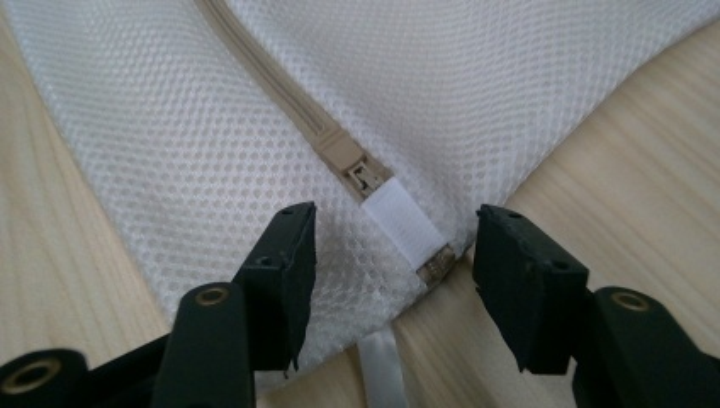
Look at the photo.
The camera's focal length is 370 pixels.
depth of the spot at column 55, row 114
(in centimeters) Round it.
12
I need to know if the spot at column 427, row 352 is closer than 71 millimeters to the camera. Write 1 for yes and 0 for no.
0
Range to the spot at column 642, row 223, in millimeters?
119
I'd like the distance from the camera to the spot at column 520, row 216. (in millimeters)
84
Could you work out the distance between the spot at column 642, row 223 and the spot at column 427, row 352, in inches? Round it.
3
